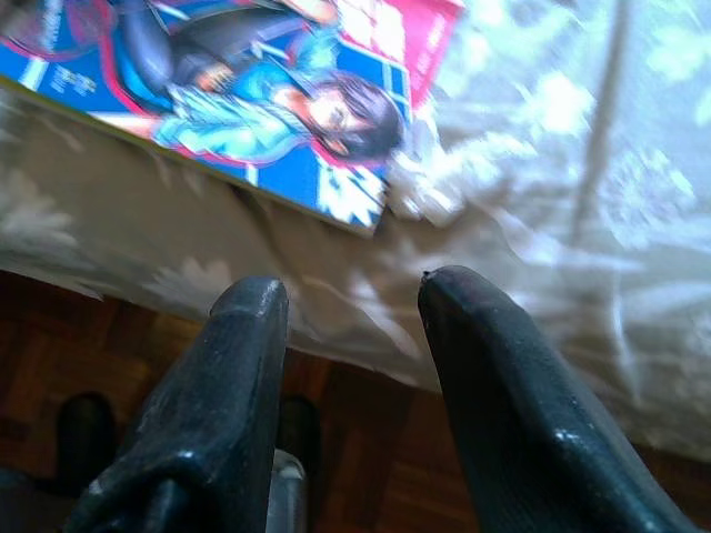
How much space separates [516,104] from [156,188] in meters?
0.210

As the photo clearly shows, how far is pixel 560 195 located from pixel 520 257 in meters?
0.043

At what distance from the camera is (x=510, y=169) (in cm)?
25.4

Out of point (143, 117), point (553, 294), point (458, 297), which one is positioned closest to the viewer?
point (458, 297)

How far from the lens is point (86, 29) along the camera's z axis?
0.232 meters

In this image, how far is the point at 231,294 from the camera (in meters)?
0.082

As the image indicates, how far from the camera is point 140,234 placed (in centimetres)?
26.4

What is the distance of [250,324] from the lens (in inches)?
2.81

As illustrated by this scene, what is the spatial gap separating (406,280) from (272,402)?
0.620 ft

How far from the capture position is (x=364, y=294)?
0.872ft

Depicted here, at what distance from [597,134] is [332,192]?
0.163 m

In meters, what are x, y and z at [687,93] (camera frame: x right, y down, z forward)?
(0.202, -0.102, 0.269)

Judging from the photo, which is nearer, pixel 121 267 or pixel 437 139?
pixel 437 139

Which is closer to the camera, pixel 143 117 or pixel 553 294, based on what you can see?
pixel 143 117

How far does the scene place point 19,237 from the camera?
277 mm

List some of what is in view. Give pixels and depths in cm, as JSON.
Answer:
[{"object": "comic book", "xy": [254, 89], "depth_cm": 23.6}]

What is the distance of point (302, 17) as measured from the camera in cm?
24.4

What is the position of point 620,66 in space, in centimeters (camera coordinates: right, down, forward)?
(16.0, -11.8, 26.6)
